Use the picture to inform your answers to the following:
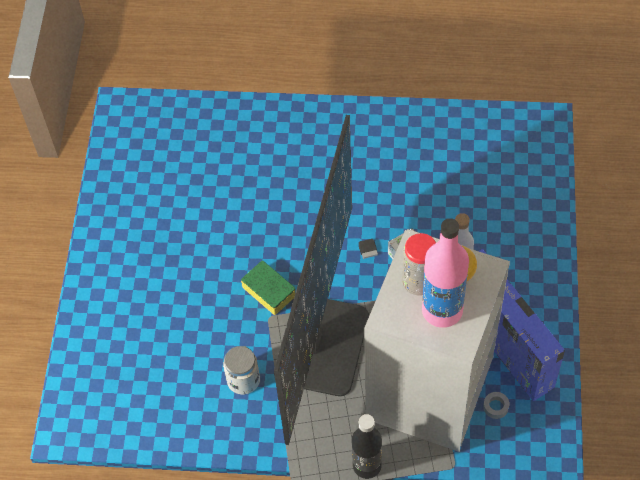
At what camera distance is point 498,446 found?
2.852 m

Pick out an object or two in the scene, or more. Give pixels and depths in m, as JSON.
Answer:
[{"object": "sponge", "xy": [268, 287], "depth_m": 3.015}, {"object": "monitor", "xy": [310, 301], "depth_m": 2.660}]

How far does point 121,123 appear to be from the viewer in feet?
10.830

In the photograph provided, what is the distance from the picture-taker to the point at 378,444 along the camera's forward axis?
270.5 centimetres

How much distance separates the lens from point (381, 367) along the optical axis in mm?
2639

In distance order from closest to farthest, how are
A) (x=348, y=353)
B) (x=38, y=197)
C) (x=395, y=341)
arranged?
(x=395, y=341) → (x=348, y=353) → (x=38, y=197)

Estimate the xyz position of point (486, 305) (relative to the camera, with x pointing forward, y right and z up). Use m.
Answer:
(2.544, 0.309, -0.121)

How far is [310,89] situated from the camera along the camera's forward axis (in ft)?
14.281

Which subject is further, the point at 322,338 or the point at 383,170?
the point at 383,170

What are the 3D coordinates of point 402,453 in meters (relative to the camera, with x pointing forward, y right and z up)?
(2.850, 0.171, -0.444)

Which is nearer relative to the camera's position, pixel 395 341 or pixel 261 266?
pixel 395 341

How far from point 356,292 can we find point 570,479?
2.029 ft

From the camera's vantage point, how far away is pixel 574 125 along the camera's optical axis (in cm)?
424.8

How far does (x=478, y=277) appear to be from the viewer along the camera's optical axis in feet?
8.446

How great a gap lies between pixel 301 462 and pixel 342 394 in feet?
0.564

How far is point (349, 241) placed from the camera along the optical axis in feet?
10.214

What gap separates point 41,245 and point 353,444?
1695mm

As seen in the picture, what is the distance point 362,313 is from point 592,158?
145.0cm
